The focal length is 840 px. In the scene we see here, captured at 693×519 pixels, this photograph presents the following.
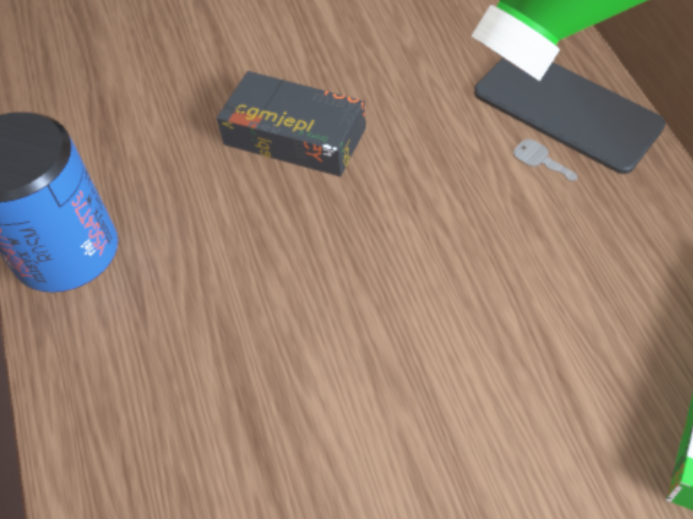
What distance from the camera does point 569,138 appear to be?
0.66 m

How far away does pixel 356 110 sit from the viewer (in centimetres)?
65.6

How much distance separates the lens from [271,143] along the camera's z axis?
66.0 cm

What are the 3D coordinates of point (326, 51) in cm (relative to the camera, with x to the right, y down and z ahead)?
(-1.7, -18.4, 74.3)

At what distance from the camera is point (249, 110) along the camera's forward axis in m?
0.66

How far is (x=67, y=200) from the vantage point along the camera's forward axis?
1.818ft

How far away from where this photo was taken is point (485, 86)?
69.8cm

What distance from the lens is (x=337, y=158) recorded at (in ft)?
2.11

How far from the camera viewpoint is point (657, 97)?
1090mm

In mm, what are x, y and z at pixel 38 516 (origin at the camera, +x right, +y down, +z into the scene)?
(-182, 153, 527)

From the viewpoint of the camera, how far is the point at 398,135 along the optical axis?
0.68 m
